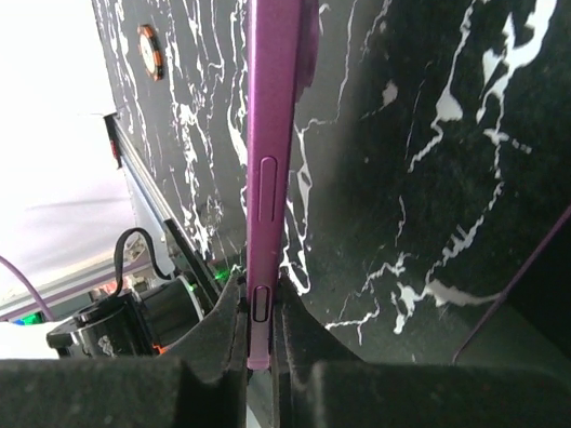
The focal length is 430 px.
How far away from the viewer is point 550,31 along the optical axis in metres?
0.085

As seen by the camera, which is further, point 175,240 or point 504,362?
point 175,240

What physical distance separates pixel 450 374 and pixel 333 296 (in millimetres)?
170

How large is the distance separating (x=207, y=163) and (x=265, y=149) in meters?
0.220

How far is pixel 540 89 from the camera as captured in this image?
3.56 inches

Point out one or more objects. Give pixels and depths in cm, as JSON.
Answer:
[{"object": "purple phone case", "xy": [273, 126], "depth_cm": 7.9}]

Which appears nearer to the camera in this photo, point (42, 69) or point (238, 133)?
point (238, 133)

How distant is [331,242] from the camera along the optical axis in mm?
186

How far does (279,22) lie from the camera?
6.7cm

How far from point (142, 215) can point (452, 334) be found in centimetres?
59.6

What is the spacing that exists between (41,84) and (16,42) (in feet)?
0.184

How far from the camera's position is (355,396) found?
33 millimetres

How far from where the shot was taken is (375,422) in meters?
0.031

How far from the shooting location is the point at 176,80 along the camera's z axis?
0.947 ft

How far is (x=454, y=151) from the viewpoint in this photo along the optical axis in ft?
0.374

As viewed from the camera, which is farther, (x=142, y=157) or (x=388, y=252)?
(x=142, y=157)

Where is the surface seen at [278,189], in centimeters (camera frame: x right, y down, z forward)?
(-0.2, -0.5, 8.9)

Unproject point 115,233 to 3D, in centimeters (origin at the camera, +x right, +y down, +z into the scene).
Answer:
(-30.5, 3.6, 74.4)
